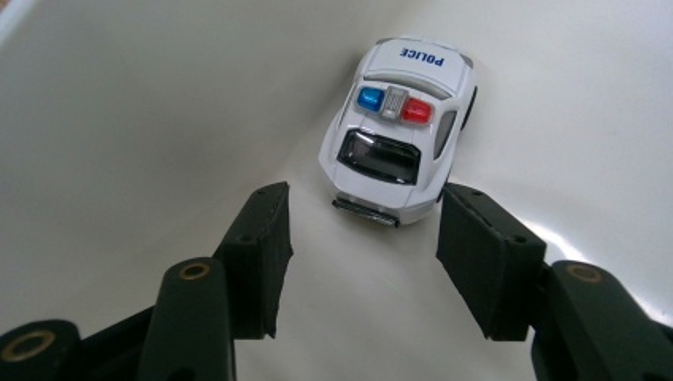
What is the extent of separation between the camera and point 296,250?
0.128m

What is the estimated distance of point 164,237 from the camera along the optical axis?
0.335ft

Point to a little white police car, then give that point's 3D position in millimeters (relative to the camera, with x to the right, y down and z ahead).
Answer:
(402, 126), at (21, -20, 109)

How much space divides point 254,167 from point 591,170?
0.114m

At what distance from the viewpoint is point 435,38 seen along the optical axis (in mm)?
133

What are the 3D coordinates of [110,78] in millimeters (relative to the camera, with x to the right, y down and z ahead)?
(-42, -21, 64)

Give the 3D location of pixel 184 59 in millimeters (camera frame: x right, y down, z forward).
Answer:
(-32, -28, 74)

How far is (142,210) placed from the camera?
0.089 metres

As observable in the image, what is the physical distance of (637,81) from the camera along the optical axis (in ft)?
0.389

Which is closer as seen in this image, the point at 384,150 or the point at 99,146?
the point at 99,146

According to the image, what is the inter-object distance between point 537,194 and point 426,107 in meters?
0.050

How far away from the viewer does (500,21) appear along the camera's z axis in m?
0.130

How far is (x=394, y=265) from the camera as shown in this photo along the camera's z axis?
0.122 meters

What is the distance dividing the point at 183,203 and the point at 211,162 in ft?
0.048

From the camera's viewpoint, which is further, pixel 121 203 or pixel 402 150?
pixel 402 150

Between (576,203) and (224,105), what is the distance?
0.116m

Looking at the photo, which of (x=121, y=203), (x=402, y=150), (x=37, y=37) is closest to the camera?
(x=37, y=37)

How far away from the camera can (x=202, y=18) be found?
7.2 centimetres
